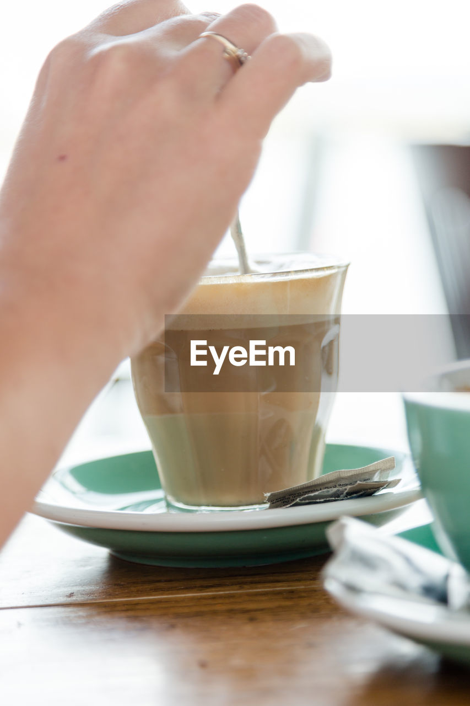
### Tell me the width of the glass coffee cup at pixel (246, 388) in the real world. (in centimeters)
around 7.8 centimeters

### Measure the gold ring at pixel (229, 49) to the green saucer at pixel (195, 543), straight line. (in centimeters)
around 17.3 centimeters

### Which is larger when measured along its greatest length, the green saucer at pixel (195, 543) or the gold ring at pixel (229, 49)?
the green saucer

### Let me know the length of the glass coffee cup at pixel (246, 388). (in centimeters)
around 11.5 centimeters

